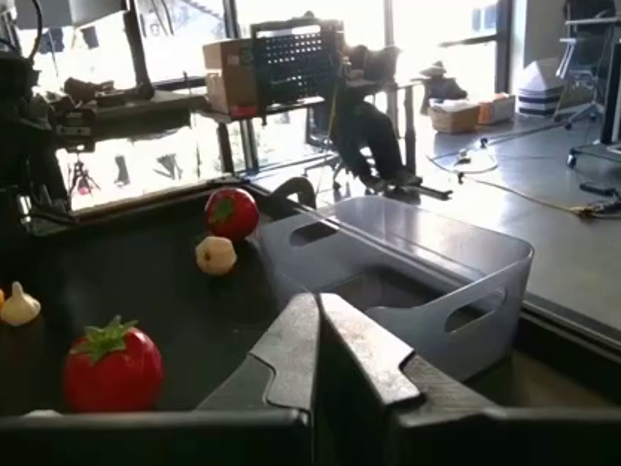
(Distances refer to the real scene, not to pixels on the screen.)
**Question:** Straight-line distance, the point at x=192, y=441 to the point at x=317, y=317?
**Answer:** Around 2.3 inches.

**Question:** How far off is the point at x=530, y=353 from whoever took this picture?
**Answer:** Around 14.8 inches.

**Question:** quick q: the point at x=620, y=252 farther from cam than the point at x=429, y=115?
**Answer:** Nope.

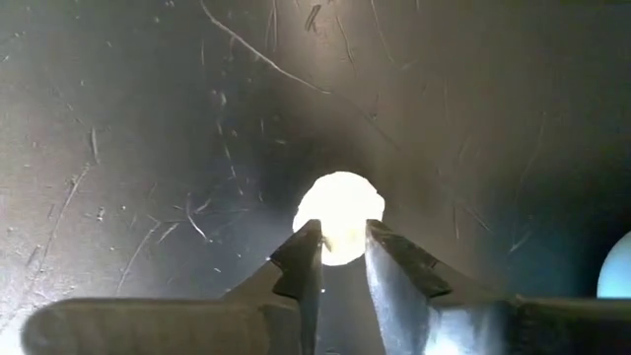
**Question:** Straight-line distance, the point at x=318, y=181 to the point at x=363, y=99?
**Answer:** Around 1.5 inches.

**Question:** How far off is the point at x=528, y=208 from whoever took this picture?
**Answer:** Around 5.4 inches.

**Question:** quick q: the point at x=328, y=230 farther from cam than the point at x=518, y=250?
**Answer:** Nope.

